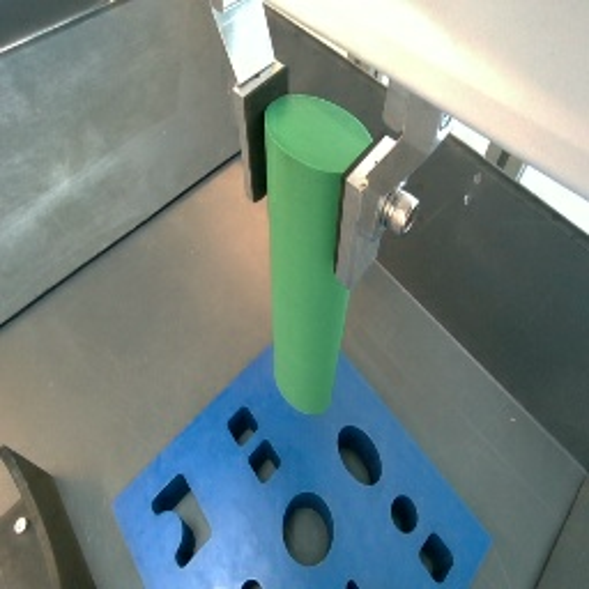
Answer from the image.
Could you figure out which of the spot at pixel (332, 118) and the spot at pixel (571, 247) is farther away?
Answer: spot at pixel (571, 247)
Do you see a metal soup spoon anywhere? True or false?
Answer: false
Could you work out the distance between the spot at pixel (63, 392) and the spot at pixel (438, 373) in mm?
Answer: 427
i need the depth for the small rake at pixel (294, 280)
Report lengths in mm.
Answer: not in view
